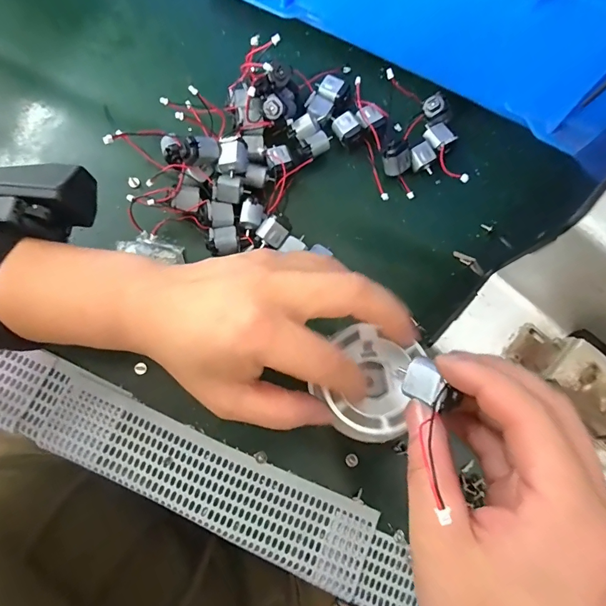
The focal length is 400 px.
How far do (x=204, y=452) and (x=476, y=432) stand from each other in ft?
0.573

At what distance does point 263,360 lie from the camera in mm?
163

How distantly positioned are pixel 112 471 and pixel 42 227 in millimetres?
159

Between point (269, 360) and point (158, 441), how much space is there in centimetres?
15.0

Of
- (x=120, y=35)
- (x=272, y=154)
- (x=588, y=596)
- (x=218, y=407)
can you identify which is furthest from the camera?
(x=120, y=35)

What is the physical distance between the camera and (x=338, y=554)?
25.4cm

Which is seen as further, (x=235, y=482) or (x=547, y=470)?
(x=235, y=482)

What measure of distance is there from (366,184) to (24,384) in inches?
11.23

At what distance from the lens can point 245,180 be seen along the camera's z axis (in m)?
0.291

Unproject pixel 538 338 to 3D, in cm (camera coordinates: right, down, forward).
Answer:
(12.3, 1.8, 20.7)

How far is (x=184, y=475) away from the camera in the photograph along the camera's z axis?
0.263 meters

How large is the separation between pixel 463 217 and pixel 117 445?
29.8 centimetres

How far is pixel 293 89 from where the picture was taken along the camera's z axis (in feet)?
1.021

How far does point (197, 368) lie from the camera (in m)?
0.175

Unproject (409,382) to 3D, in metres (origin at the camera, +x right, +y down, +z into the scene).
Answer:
(0.046, 0.034, 0.173)

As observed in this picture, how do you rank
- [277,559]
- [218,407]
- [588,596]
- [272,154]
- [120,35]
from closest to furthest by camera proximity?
1. [588,596]
2. [218,407]
3. [277,559]
4. [272,154]
5. [120,35]

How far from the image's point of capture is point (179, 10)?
0.337 m

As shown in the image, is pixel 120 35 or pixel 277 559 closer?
pixel 277 559

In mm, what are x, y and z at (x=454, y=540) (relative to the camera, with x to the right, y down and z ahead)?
(50, 79, 132)

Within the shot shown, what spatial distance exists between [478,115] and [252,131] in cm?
18.1

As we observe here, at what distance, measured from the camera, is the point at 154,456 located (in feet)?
0.869

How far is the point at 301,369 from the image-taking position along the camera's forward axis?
0.544 ft
